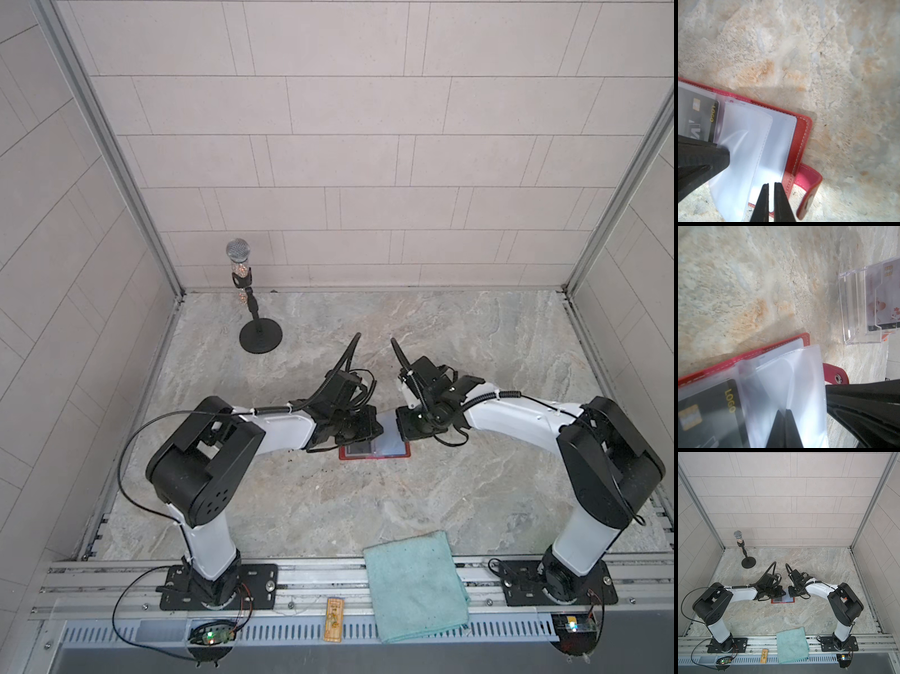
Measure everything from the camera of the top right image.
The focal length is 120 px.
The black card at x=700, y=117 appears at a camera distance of 0.128 m.
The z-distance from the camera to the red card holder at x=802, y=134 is 0.114 m.
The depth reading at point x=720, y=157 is 0.112 m.
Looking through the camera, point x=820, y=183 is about 0.116 m away.
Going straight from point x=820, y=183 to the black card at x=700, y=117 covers 0.141 m.
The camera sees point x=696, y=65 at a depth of 0.123 m.
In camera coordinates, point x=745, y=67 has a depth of 0.116 m.
